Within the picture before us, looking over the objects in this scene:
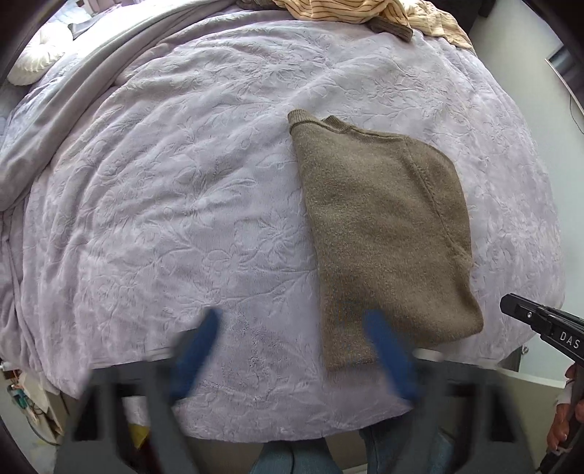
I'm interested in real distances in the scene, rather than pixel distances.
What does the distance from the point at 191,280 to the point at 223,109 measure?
0.821ft

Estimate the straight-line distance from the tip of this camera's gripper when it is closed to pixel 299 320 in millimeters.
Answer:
111

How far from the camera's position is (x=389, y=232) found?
0.218 meters

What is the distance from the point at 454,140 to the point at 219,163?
0.419 metres

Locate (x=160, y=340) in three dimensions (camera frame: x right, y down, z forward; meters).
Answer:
(-0.157, 0.108, 0.215)

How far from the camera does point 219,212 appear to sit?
25.3 centimetres

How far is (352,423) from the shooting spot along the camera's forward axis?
8.46 inches

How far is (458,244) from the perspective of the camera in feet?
0.751

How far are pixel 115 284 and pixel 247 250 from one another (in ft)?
0.614

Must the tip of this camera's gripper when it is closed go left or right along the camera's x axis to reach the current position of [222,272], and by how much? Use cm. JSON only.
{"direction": "left", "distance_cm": 7.8}

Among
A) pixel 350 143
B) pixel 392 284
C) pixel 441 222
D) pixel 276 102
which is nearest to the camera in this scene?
pixel 392 284

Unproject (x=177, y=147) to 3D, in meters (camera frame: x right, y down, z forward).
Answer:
(-0.165, -0.144, 0.266)

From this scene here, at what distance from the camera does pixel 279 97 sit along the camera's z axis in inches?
11.60

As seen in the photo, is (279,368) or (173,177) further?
(173,177)

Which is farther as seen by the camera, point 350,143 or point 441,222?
point 350,143

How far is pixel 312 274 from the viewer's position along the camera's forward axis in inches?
9.64

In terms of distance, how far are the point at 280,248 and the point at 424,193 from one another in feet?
0.612

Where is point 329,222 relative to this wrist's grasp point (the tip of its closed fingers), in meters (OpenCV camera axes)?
(0.035, -0.059, 0.083)

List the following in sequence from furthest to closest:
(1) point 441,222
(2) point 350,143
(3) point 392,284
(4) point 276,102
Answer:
(4) point 276,102 → (2) point 350,143 → (1) point 441,222 → (3) point 392,284

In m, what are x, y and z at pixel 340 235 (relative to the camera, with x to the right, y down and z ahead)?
(0.044, -0.012, 0.209)

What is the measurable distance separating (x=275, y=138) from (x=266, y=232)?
13.2 cm

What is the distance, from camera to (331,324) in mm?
209

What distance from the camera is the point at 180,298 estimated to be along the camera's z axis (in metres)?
0.228

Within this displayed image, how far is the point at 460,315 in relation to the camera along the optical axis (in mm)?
204

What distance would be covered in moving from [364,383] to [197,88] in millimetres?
501

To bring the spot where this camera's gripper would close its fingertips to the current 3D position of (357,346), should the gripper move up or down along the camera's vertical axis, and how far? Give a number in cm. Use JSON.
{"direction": "down", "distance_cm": 6.5}

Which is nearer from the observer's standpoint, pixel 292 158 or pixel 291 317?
pixel 291 317
